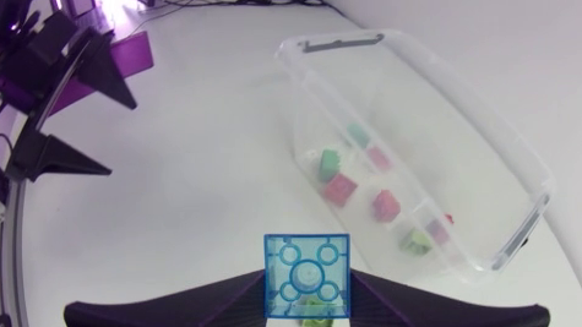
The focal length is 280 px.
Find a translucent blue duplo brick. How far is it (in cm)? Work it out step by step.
Position in the image: (306, 277)
Edge pixels: (307, 234), (307, 319)
Size in pixels = 319 − 234 = 85 px
Actual size ≈ 3.1 cm
Depth = focal length × actual size / size in pixels = 280 × 3.1 / 85 = 10.2 cm
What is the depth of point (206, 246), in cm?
31.3
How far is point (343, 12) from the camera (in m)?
0.719
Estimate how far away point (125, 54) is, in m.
0.505
